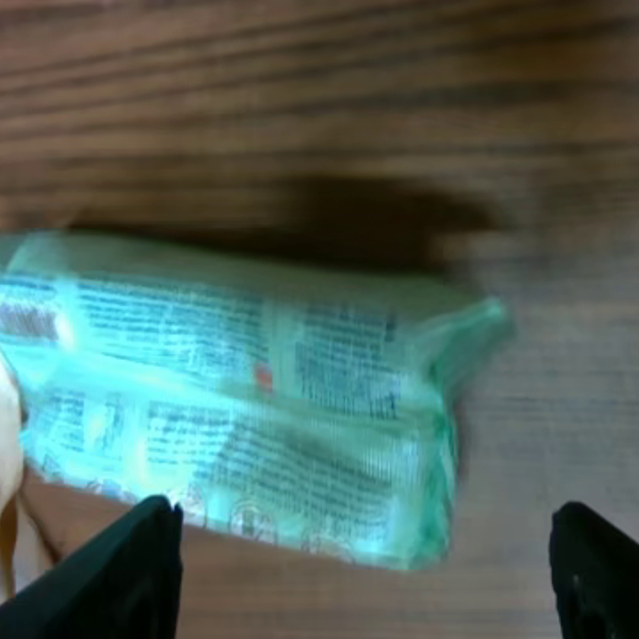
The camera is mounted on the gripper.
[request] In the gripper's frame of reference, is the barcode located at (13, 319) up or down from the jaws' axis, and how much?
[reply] up 0.019 m
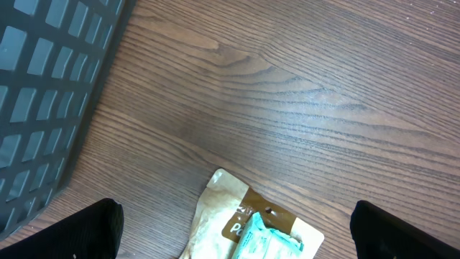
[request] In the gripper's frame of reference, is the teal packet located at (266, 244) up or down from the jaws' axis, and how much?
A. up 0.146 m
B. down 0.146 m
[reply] B.
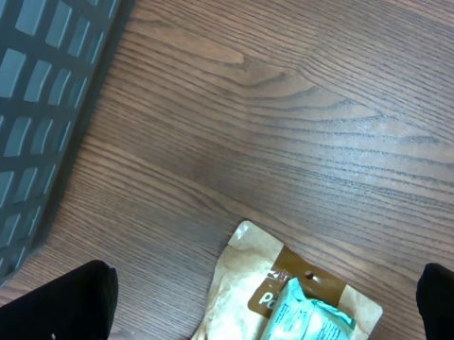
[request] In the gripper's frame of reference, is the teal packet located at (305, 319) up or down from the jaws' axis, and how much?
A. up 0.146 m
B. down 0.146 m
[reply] B.
